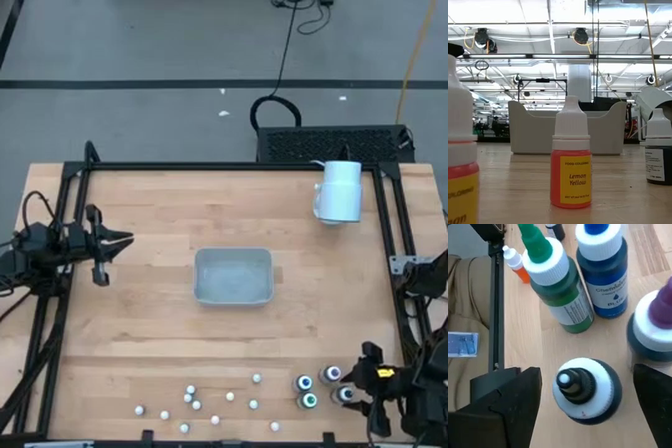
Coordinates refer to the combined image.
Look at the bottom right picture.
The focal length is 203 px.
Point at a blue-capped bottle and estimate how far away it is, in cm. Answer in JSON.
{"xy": [604, 267], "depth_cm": 13.2}
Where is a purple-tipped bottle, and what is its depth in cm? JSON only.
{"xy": [664, 326], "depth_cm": 8.8}
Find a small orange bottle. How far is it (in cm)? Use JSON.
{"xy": [515, 262], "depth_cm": 21.3}
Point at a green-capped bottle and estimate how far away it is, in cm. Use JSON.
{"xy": [556, 280], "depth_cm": 12.8}
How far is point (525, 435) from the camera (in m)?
0.08
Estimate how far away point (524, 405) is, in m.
0.08
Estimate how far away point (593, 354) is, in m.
0.19
